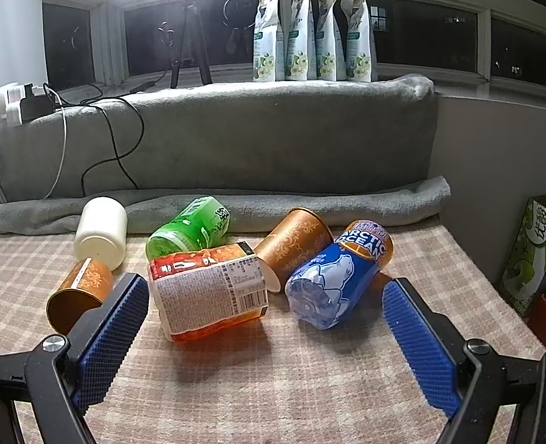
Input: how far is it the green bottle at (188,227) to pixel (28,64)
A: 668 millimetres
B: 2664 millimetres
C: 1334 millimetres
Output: A: 668 millimetres
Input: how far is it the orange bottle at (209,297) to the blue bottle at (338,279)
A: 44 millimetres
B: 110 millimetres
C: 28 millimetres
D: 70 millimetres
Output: B: 110 millimetres
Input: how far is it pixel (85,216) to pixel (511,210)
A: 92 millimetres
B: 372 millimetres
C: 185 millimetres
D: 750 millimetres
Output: D: 750 millimetres
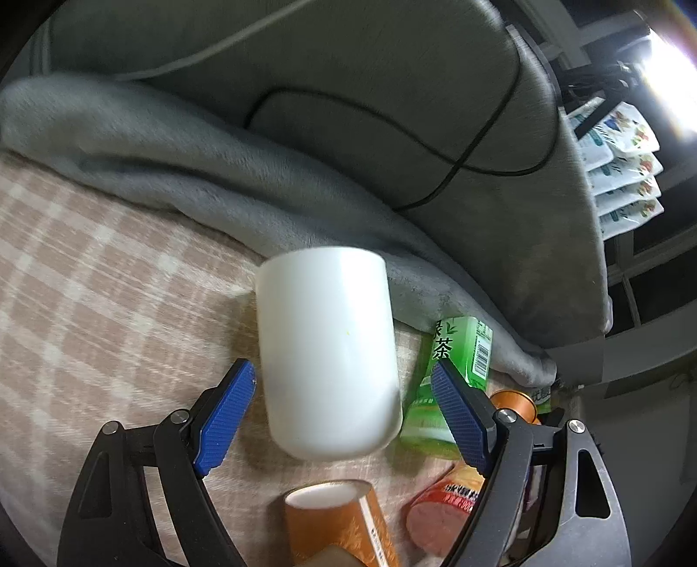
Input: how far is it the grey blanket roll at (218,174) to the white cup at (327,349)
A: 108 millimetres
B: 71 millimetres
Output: A: 108 millimetres
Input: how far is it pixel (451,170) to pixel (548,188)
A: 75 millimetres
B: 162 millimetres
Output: A: 75 millimetres
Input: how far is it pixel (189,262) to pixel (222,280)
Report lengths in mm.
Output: 22 millimetres
